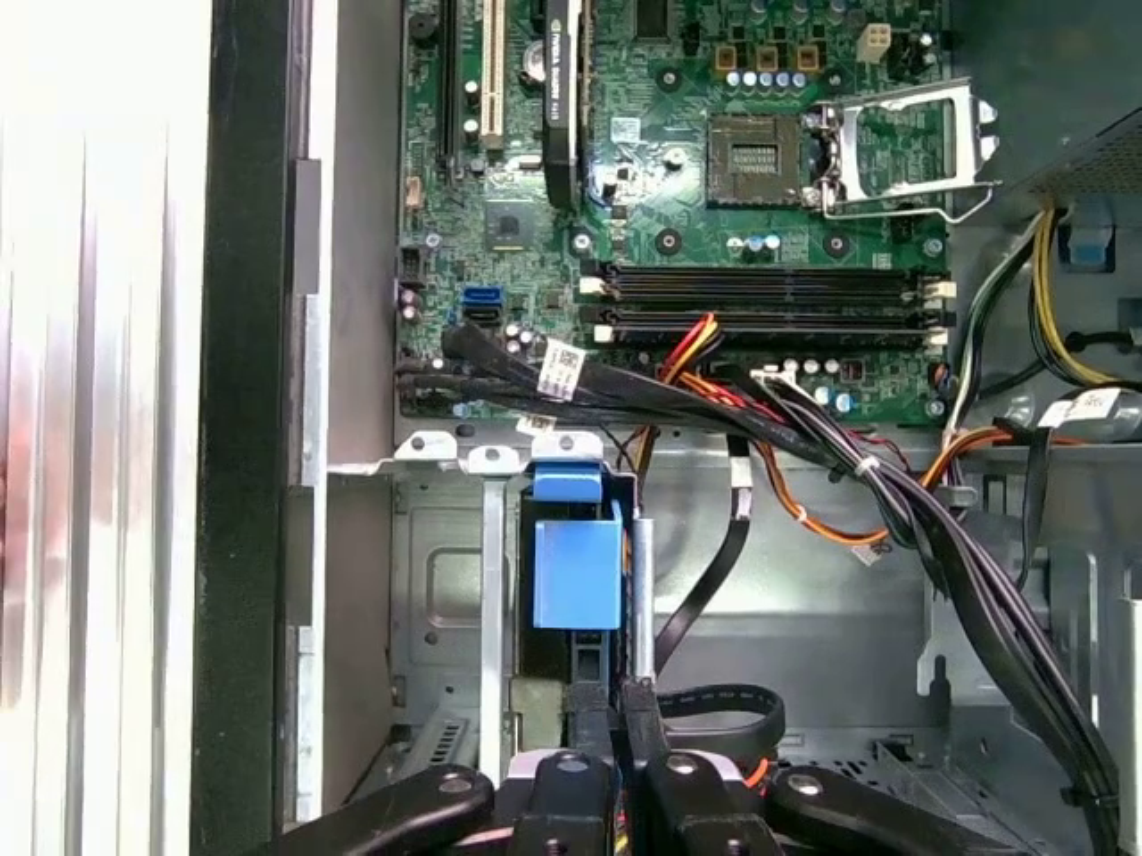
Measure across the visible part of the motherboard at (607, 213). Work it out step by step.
Physical size ≈ 22.9 cm
Edges: (402, 213), (930, 213)
Apparent size = 930 - 402 = 528 px
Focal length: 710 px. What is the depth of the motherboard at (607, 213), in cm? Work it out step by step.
Depth = focal length · physical size / apparent size = 710 · 22.9 / 528 = 30.8 cm
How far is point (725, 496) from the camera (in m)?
0.328
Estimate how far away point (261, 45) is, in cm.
15.8
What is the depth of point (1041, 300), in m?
0.291
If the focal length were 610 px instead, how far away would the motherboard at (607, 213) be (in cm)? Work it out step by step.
Depth = focal length · physical size / apparent size = 610 · 22.9 / 528 = 26.5 cm
